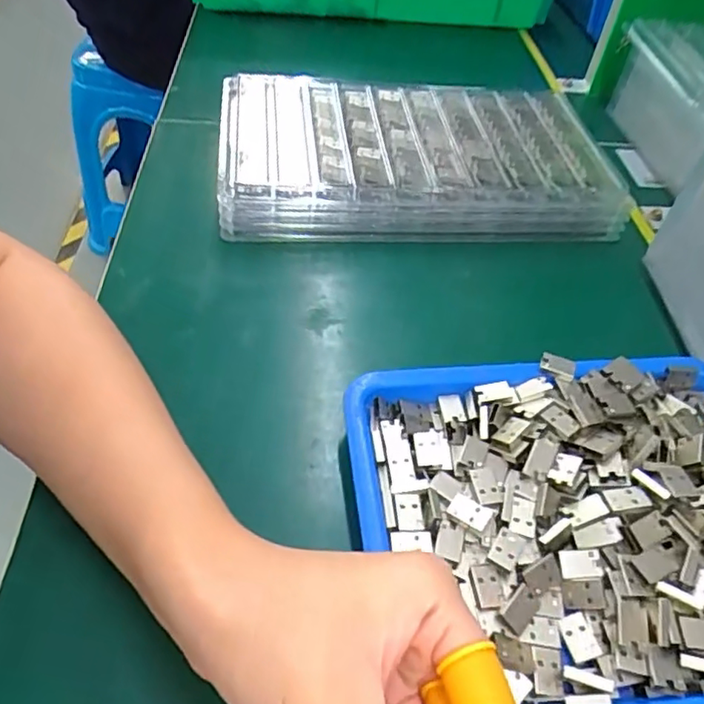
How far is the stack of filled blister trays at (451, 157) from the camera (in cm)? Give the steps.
Endpoints: (217, 178), (623, 180)
Actual size ~ 33.0 cm
Apparent size = sqrt((623 - 217)**2 + (180 - 178)**2) = 406 px
Focal length ~ 590 px
Distance from the camera = focal length * actual size / apparent size = 590 * 33.0 / 406 = 48.0 cm
